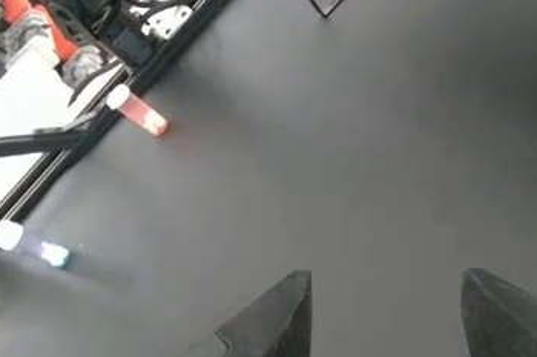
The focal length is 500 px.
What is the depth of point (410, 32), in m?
0.391
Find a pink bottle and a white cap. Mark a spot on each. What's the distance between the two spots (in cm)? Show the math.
Pink bottle: pixel (123, 100), depth: about 51.1 cm
White cap: pixel (6, 233), depth: about 49.3 cm
Offset in the image plane: about 17.6 cm
Depth offset = 51.1 - 49.3 = 1.8 cm
Total distance = sqrt(offset in the image plane^2 + depth offset^2) = sqrt(17.6^2 + 1.8^2) = 17.7 cm
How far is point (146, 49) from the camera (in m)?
0.615
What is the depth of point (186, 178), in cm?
47.2
